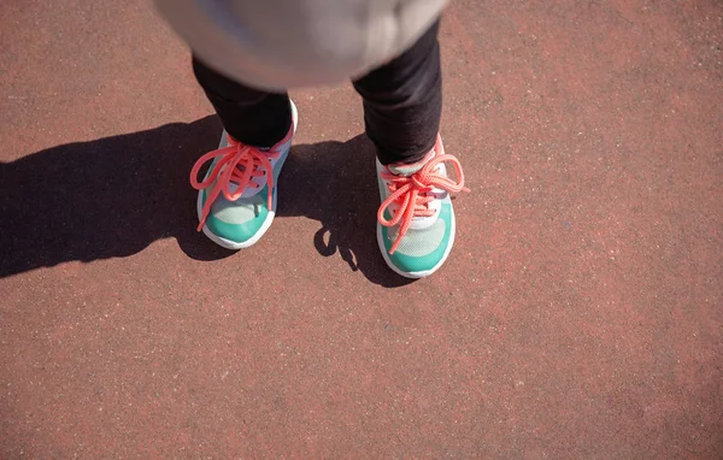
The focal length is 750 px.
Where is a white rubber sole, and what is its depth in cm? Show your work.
Location: (269, 216)
Edge pixels: (222, 246), (298, 111)
Size in pixels = √((298 - 222)² + (246 - 111)²) = 155 px
Actual size ≈ 14.3 cm
Distance from the camera = focal length · actual size / size in pixels = 750 · 14.3 / 155 = 69.2 cm
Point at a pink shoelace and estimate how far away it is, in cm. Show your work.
Location: (417, 193)
Edge pixels: (382, 224), (456, 158)
Size in pixels = √((456 - 382)² + (224 - 158)²) = 99 px
Actual size ≈ 8.7 cm
Distance from the camera = focal length · actual size / size in pixels = 750 · 8.7 / 99 = 65.9 cm
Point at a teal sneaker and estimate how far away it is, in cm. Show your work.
Location: (240, 189)
Edge pixels: (215, 241), (291, 102)
Size in pixels = √((291 - 215)² + (241 - 102)²) = 158 px
Actual size ≈ 14.5 cm
Distance from the camera = focal length · actual size / size in pixels = 750 · 14.5 / 158 = 68.8 cm
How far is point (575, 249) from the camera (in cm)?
71.3
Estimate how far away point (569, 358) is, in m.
0.689
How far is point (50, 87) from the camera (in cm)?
74.9
